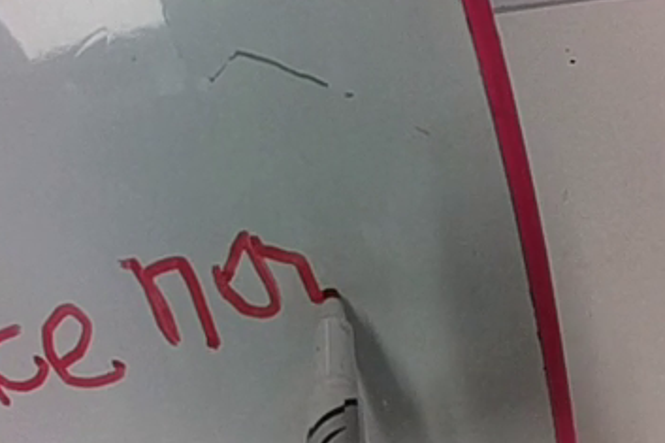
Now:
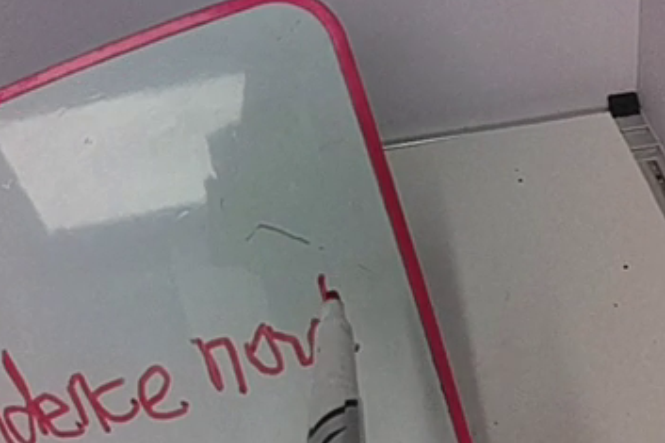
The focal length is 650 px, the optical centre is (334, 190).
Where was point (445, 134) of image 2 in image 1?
hidden
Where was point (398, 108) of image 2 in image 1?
out of view
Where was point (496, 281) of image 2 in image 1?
[551, 177]
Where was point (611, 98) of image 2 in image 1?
out of view
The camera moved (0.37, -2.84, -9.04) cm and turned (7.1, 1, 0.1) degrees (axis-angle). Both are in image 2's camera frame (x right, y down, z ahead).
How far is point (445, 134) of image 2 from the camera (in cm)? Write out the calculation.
Same point in image 1: hidden, so can't triangulate
Estimated depth ≈ 63.7 cm
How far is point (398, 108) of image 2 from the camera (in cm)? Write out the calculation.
Same point in image 1: out of view, so can't triangulate
Estimated depth ≈ 62.7 cm
